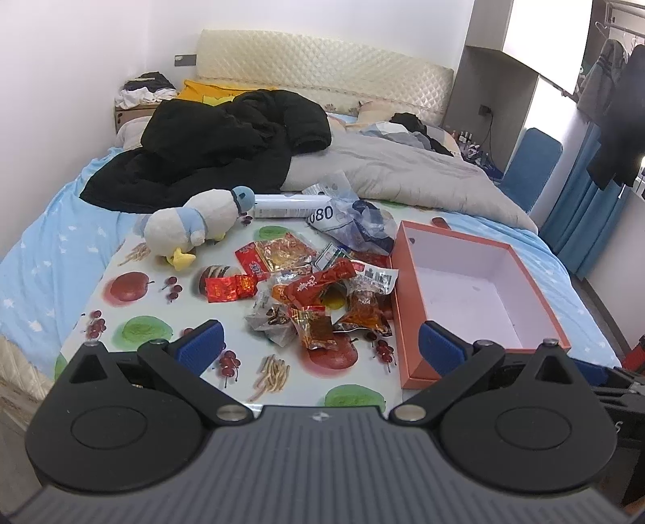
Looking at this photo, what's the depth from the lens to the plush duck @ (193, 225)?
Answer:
21.8 inches
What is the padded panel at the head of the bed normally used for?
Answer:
It gives people something soft to lean on when they sit up in bed.
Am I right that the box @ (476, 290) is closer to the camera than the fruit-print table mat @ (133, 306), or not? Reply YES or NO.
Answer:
NO
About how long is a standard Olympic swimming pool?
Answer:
50 metres
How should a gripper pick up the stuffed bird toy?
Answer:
Close gently around its soft body and lift it without pulling on the beak or feet.
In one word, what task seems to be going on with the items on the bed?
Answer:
Packing
